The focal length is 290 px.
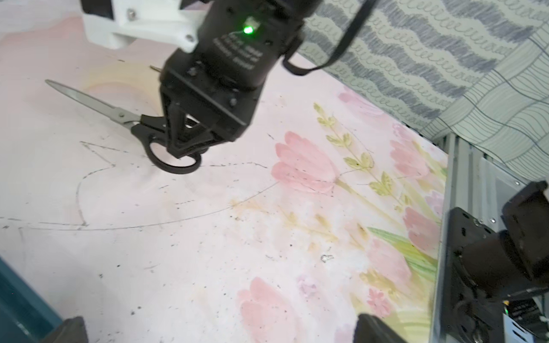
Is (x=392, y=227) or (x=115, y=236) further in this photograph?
(x=392, y=227)

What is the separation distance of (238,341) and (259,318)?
0.030 m

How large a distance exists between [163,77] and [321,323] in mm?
269

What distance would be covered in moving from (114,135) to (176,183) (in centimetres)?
9.5

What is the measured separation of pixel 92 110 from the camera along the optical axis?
1.048 feet

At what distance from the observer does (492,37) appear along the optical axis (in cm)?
54.4

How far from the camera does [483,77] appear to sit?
22.96 inches

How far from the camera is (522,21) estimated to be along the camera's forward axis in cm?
51.8

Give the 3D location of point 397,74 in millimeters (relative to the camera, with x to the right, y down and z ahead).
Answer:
(240, -184, 638)

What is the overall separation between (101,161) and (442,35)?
1.954ft

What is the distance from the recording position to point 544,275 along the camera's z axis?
1.152ft

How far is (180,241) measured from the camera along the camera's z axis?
28.4 centimetres

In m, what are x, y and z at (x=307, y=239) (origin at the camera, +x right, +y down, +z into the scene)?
(0.036, 0.077, 0.359)

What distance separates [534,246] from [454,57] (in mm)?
353

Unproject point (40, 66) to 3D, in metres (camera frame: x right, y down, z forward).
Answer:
(-0.301, -0.128, 0.320)

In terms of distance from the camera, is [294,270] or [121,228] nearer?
[121,228]

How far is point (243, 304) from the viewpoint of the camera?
0.922 feet

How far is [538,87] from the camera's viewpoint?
0.558 meters

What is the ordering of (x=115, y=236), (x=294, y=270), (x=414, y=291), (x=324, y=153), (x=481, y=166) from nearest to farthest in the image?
1. (x=115, y=236)
2. (x=294, y=270)
3. (x=414, y=291)
4. (x=324, y=153)
5. (x=481, y=166)

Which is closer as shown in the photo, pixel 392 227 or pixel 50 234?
pixel 50 234

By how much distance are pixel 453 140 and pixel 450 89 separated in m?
0.094

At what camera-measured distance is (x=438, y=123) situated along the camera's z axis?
0.659m

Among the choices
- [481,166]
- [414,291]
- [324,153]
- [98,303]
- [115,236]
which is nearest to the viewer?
[98,303]
